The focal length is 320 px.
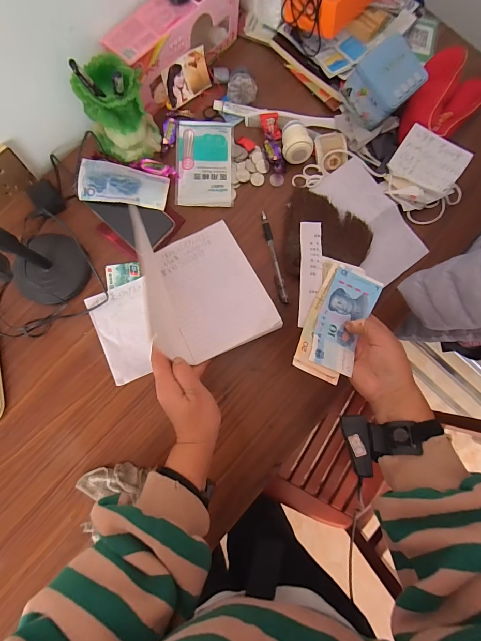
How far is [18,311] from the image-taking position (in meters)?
0.488

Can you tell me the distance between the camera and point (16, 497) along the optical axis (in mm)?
450

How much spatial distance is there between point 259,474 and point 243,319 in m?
0.234

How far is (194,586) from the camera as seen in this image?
0.985 feet

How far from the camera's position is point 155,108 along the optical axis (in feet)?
1.775

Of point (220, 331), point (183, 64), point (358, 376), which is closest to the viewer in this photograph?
point (358, 376)

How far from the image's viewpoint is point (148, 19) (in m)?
0.449

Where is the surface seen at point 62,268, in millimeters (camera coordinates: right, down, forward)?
(-272, -79, 486)

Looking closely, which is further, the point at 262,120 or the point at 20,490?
the point at 262,120

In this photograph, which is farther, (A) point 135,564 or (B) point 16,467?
(B) point 16,467

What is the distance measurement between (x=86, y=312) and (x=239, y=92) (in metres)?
0.444

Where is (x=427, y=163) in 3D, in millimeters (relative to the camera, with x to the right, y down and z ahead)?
(302, -255, 514)

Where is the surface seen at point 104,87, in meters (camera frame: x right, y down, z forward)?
(-0.190, -0.325, 0.443)

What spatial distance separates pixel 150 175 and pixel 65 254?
18.6 cm

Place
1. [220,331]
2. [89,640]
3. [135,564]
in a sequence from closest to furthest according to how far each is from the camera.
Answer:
[89,640]
[135,564]
[220,331]

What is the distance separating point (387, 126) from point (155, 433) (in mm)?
635

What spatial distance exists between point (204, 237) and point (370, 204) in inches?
11.08

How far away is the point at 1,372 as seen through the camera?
472 mm

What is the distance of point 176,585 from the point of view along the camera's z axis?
0.944 ft

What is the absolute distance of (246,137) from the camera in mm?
550

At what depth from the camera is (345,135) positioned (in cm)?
53.9

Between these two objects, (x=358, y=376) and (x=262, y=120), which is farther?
(x=262, y=120)

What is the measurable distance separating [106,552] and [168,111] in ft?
2.054
